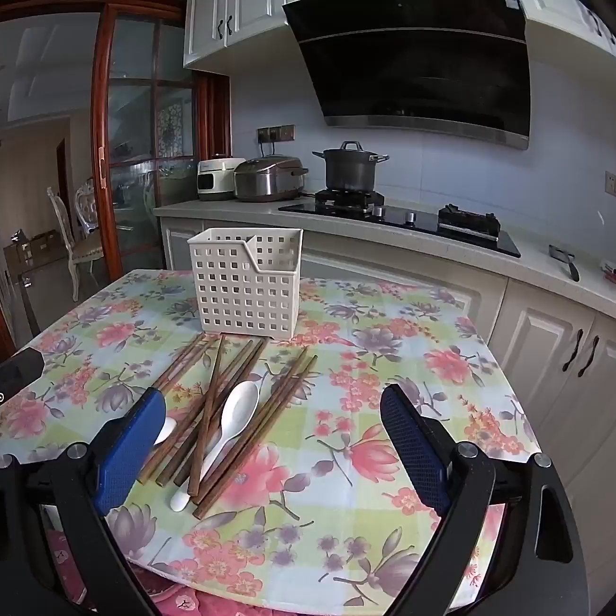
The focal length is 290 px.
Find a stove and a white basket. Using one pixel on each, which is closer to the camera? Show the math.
Stove: at (460, 225), depth ≈ 75.5 cm
White basket: at (244, 270), depth ≈ 38.1 cm
Depths: 38.1 < 75.5
Answer: white basket
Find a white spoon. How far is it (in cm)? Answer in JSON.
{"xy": [239, 407], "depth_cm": 29.3}
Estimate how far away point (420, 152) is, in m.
1.006
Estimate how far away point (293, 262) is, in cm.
43.8
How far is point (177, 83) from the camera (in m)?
1.288
